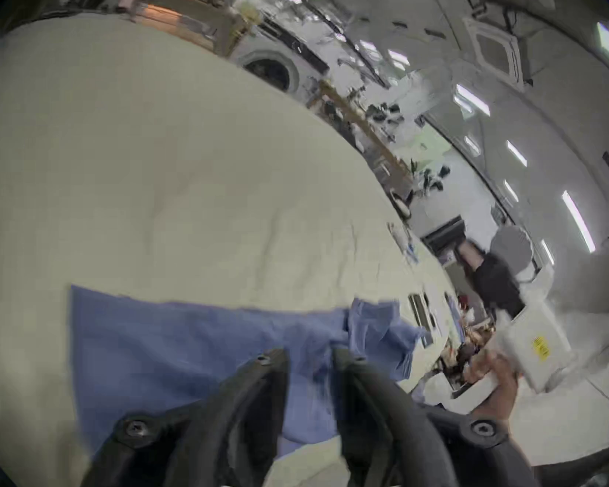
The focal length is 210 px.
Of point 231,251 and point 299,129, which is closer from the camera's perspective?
point 231,251

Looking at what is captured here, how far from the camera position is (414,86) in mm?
4775

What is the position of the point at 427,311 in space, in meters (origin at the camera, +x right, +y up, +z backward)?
(0.409, -0.222, -0.599)

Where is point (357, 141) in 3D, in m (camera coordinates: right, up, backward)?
(1.134, 2.223, -4.113)

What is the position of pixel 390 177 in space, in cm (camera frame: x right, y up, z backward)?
(187.5, 148.1, -424.9)

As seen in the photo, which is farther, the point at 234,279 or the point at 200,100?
the point at 200,100

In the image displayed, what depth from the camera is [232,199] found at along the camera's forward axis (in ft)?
0.858

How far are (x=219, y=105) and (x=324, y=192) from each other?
1.014 ft

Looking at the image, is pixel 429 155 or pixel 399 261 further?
pixel 429 155

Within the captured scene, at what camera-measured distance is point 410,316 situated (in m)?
0.484

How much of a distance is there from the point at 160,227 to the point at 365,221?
0.526m

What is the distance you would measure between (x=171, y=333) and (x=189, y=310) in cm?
2.6

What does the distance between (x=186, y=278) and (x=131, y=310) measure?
60mm

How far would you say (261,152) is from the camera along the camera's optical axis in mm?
375

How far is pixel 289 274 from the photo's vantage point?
272 mm

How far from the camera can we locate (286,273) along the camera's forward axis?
268 mm

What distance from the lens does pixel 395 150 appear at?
496.8 cm

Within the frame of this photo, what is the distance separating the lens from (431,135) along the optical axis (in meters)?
4.342

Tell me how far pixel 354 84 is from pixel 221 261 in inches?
325.78

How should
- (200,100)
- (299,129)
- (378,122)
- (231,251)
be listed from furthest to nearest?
1. (378,122)
2. (299,129)
3. (200,100)
4. (231,251)

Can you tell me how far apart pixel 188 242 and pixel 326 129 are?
3.305 ft

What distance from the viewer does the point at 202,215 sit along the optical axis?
0.216 metres

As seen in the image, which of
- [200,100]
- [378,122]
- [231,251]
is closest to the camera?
[231,251]
